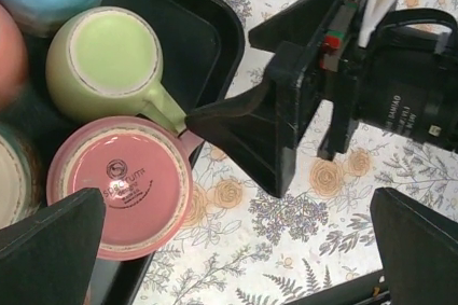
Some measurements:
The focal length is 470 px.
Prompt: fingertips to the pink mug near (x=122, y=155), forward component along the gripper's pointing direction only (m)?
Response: Roughly 0.085 metres.

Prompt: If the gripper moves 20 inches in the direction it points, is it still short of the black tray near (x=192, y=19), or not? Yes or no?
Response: No.

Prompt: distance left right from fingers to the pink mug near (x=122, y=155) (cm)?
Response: 7.2 centimetres left.

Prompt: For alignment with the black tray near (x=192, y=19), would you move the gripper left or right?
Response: Left.

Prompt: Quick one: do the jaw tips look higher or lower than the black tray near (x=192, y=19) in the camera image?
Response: Lower.

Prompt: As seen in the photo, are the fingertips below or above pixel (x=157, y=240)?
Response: Above.

